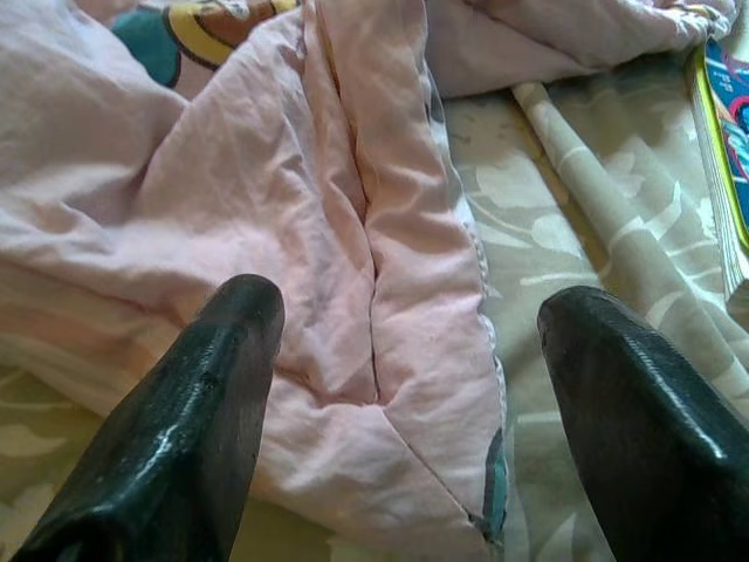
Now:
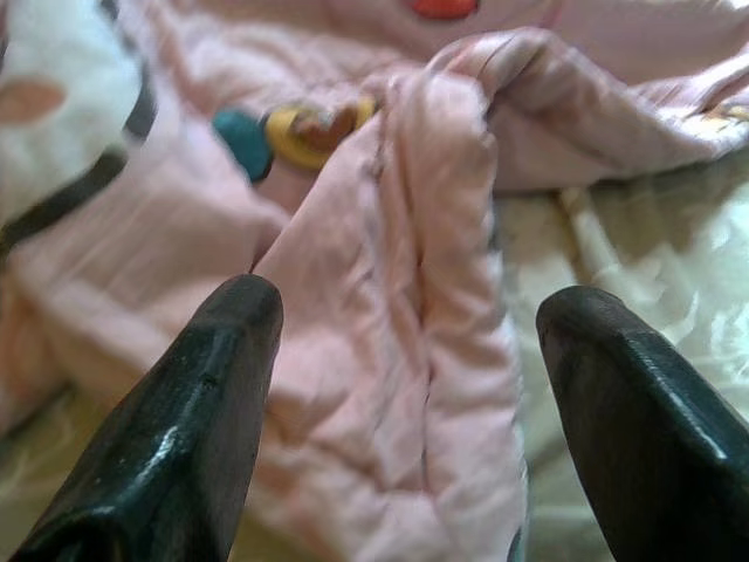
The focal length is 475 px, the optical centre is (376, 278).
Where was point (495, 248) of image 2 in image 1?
[437, 119]
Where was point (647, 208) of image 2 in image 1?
[612, 106]
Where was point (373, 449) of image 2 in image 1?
[306, 348]
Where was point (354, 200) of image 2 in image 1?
[271, 80]
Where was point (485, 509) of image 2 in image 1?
[451, 410]
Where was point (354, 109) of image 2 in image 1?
[273, 2]
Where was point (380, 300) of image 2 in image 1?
[309, 187]
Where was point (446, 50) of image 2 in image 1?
out of view
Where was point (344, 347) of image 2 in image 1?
[268, 240]
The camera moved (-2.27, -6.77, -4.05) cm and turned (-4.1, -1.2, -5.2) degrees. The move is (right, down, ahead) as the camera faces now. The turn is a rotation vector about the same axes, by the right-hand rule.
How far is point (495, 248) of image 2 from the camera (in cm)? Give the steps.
Match in image 1: (437, 119)
Lens distortion: small
With the camera's turn undone = (437, 119) rotated by (4.1, 1.2, 5.2) degrees = (465, 87)
Parallax in y = 87 − 248 = -161 px
Pixels from centre = 87 − 278 = -191 px
Depth = (focal length × move down − pixels from centre × move ahead) ÷ parallax = (475 × (-6.77) − (-191) × (-4.05)) ÷ (-161) = (-3215.75 − 773.55) ÷ (-161) = -3989.3 ÷ (-161) = 24.8 cm
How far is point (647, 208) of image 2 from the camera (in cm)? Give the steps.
Match in image 1: (612, 106)
Lens distortion: small
With the camera's turn undone = (612, 106) rotated by (4.1, 1.2, 5.2) degrees = (648, 88)
Parallax in y = 88 − 208 = -120 px
Pixels from centre = 88 − 278 = -190 px
Depth = (focal length × move down − pixels from centre × move ahead) ÷ parallax = (475 × (-6.77) − (-190) × (-4.05)) ÷ (-120) = (-3215.75 − 769.5) ÷ (-120) = -3985.25 ÷ (-120) = 33.2 cm
